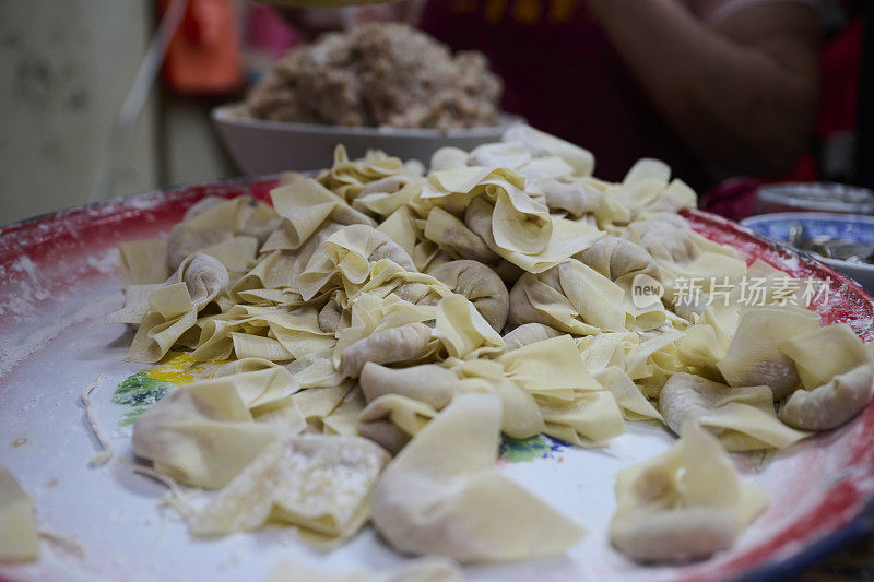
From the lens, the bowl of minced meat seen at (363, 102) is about 31 inches away.
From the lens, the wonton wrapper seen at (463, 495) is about 16 inches away.
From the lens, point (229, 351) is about 21 inches away.
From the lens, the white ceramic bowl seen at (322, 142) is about 30 inches away.
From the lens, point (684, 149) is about 39 inches away.
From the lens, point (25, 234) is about 24 inches away.
